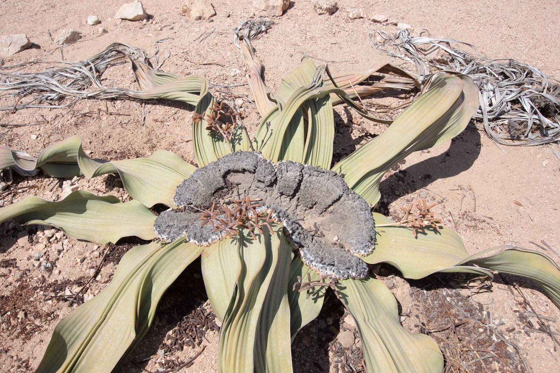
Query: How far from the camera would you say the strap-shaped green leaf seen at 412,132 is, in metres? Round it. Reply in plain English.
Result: The estimated depth of the strap-shaped green leaf seen at 412,132 from the camera is 1.07 metres.
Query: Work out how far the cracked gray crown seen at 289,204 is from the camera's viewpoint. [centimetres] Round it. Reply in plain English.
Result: From where the picture was taken, the cracked gray crown seen at 289,204 is about 110 centimetres away.
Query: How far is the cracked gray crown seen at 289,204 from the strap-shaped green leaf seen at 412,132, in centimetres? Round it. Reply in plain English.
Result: A string stretched from the cracked gray crown seen at 289,204 to the strap-shaped green leaf seen at 412,132 would measure 39 centimetres.
